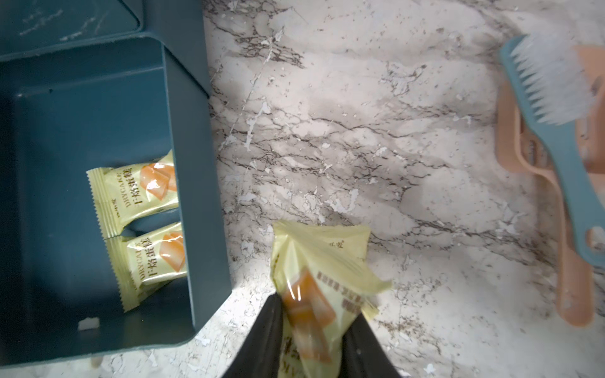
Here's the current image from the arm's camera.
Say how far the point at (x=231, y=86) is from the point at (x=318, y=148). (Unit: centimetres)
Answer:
Looks like 9.6 cm.
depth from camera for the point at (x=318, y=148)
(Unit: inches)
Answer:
Maybe 7.2 in.
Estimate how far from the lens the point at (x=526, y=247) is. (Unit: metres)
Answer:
0.170 m, roughly.
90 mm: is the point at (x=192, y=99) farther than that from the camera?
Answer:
yep
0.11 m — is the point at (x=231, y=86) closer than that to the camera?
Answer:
nope
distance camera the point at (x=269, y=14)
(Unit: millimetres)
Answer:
Roughly 198 mm.
